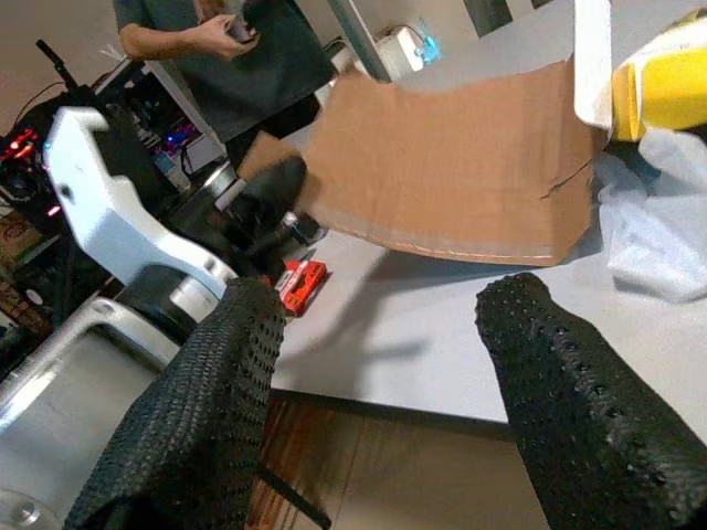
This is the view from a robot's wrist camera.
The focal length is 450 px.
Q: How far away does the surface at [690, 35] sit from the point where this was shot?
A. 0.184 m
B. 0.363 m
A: A
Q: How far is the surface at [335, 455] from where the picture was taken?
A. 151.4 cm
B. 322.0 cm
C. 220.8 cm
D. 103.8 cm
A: D
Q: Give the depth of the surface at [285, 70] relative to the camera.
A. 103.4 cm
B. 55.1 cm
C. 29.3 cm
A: A
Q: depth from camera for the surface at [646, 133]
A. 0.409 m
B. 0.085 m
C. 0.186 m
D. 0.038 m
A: C
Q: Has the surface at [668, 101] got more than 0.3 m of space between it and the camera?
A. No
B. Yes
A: A
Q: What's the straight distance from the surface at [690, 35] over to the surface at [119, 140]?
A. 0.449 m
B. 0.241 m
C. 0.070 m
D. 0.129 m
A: B
